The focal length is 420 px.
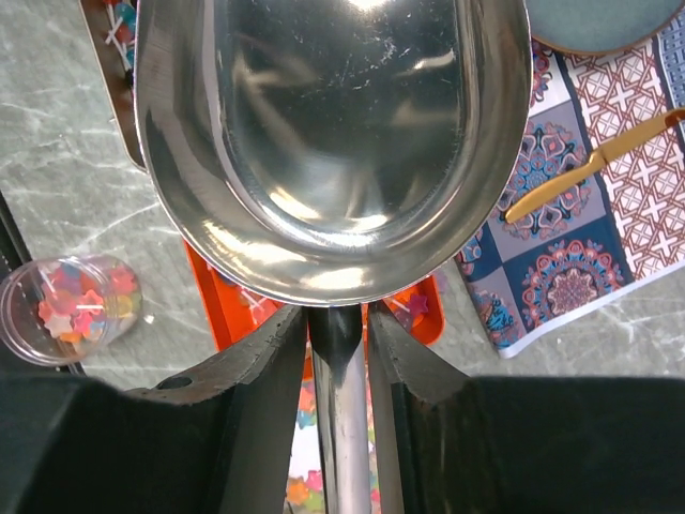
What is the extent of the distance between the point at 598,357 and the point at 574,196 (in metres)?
0.166

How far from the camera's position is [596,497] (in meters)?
0.028

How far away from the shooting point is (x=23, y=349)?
318mm

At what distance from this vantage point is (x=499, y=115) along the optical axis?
4.51 inches

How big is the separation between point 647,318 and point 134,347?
0.501 meters

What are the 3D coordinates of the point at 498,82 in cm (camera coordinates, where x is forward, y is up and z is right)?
(11.4, 4.7, 4.0)

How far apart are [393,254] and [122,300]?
31.3 cm

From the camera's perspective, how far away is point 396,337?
102 millimetres

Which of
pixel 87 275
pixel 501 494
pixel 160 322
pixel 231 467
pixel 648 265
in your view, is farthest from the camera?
pixel 648 265

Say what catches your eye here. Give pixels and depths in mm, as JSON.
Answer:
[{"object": "empty silver scoop", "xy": [332, 139], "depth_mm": 120}, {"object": "yellow utensil", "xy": [598, 165], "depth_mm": 394}]

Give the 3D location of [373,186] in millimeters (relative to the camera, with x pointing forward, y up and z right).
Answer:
(122, 20, 6)

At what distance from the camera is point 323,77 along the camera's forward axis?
0.118 m

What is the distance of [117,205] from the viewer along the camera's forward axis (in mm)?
365

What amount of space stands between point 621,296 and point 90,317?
1.624ft

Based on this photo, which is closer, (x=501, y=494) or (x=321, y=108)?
(x=501, y=494)

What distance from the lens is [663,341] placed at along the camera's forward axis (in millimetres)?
429

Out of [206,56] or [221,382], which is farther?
[206,56]

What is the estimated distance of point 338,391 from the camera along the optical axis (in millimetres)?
132
